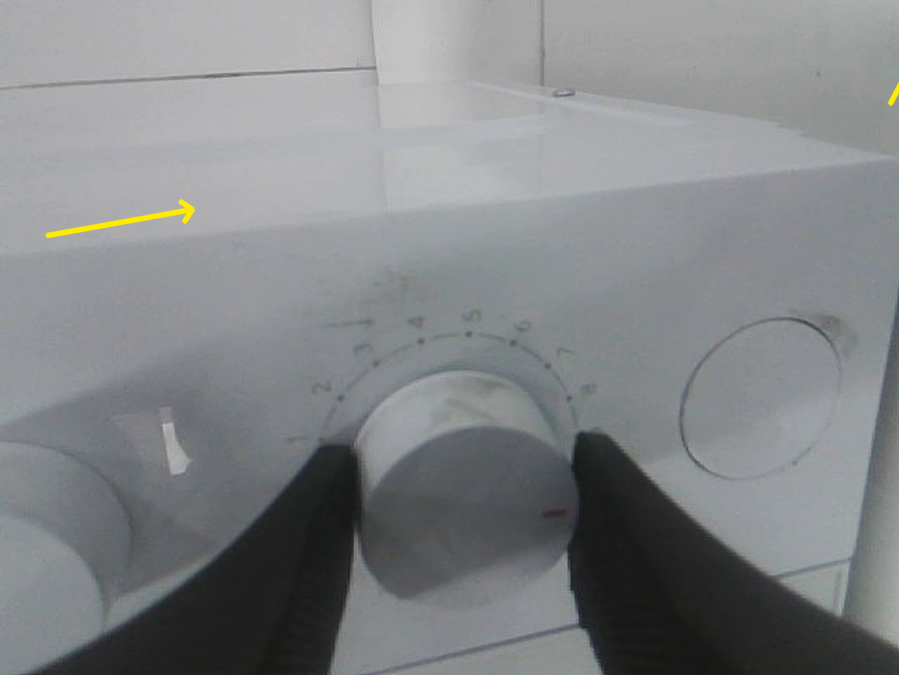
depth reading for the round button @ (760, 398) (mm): 135
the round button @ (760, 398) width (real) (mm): 34
